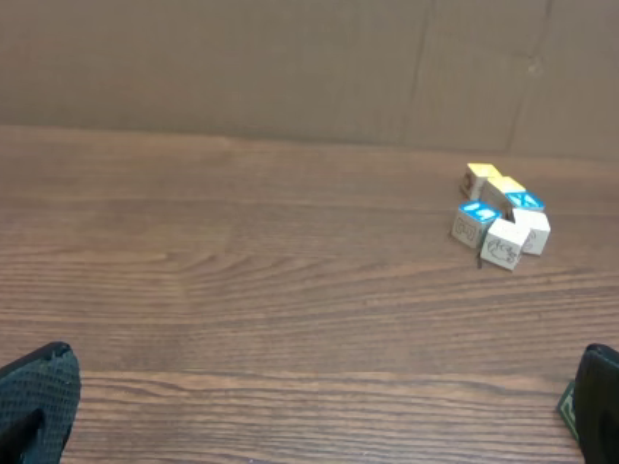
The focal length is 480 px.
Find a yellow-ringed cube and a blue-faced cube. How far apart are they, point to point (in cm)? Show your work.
Yellow-ringed cube: pixel (482, 171), depth ≈ 50.8 cm
Blue-faced cube: pixel (479, 215), depth ≈ 42.9 cm
Gap across the image ≈ 5.4 cm
Depth gap = 50.8 − 42.9 = 7.9 cm
Total distance = √(gap across the image² + depth gap²) = √(5.4² + 7.9²) = 9.6 cm
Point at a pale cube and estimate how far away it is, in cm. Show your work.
Pixel: (508, 235)
Opposite edges: (496, 263), (512, 223)
Apparent span = √((512 − 496)² + (263 − 223)²) = 43 px
Physical span ≈ 3.7 cm
Distance from the camera = focal length × physical span / apparent span = 480 × 3.7 / 43 = 41.3 cm
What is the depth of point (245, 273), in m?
0.375
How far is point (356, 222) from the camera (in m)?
0.455
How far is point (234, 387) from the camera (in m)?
0.284
